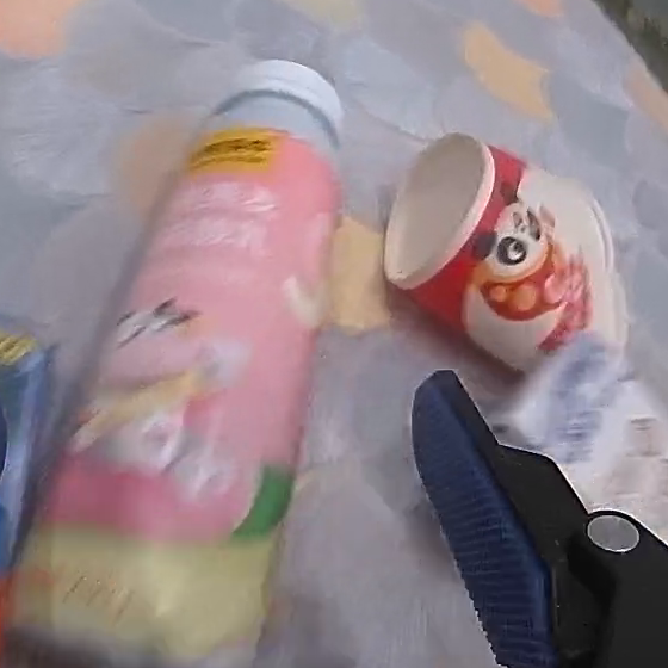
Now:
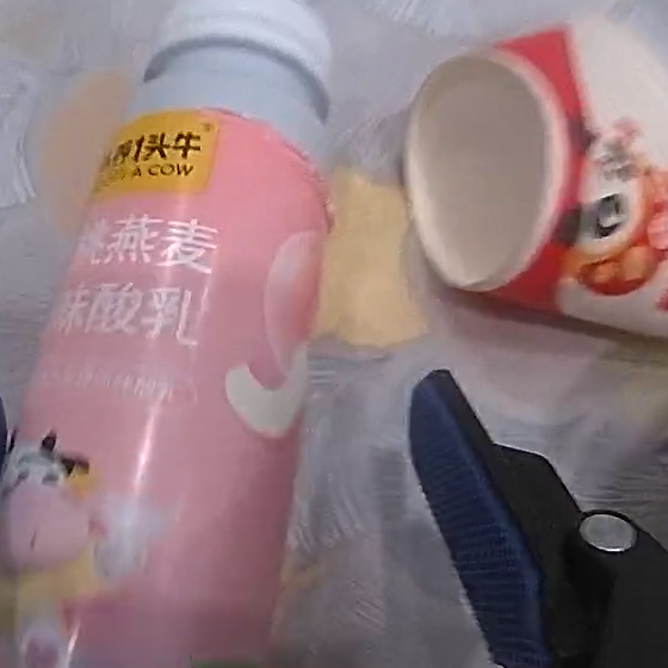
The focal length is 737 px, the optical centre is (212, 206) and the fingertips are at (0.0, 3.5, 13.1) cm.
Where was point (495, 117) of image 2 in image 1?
[456, 165]
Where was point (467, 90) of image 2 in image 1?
[443, 154]
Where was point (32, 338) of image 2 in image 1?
[106, 290]
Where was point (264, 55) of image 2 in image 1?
[306, 109]
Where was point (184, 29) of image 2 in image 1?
[248, 83]
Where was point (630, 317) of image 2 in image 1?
[511, 348]
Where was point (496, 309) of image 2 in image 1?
[431, 319]
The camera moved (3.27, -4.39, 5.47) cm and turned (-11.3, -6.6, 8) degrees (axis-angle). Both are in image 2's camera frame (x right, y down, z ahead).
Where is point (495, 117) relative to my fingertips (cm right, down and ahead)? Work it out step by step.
Match in image 1: (456, 165)
Lens distortion: large, but it mostly cancels out here
With the camera's turn undone = (456, 165) rotated by (11.3, 6.6, -8) degrees = (546, -33)
Disparity in y = -33 - 117 = -150 px
Pixels from centre = -33 - 206 = -239 px
Depth = (focal length * move down - pixels from centre * move ahead) / disparity = (737 * (-4.39) - (-239) * 5.47) / (-150) = (-3235.43 - (-1307.33)) / (-150) = -1928.1 / (-150) = 12.9 cm
Right of the camera: about 5.2 cm
Down from the camera: about -1.6 cm
Offset = (right, down, depth) - fingertips = (5.2, -1.6, 12.9) - (0.0, 3.5, 13.1) = (5.2, -5.1, -0.2) cm
Is that point where the fingertips would close? no
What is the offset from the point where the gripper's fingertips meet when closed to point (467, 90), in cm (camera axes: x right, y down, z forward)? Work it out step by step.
Match in image 1: (443, 154)
Lens distortion: large, but it mostly cancels out here
With the camera's turn undone = (443, 154) rotated by (11.3, 6.6, -8) degrees = (530, -43)
Disparity in y = -43 - 90 = -133 px
Pixels from centre = -43 - 206 = -249 px
Depth = (focal length * move down - pixels from centre * move ahead) / disparity = (737 * (-4.39) - (-249) * 5.47) / (-133) = (-3235.43 - (-1362.03)) / (-133) = -1873.4 / (-133) = 14.1 cm
Right of the camera: about 5.1 cm
Down from the camera: about -2.3 cm
Offset = (right, down, depth) - fingertips = (5.1, -2.3, 14.1) - (0.0, 3.5, 13.1) = (5.1, -5.8, 1.0) cm
Is that point where the fingertips would close? no
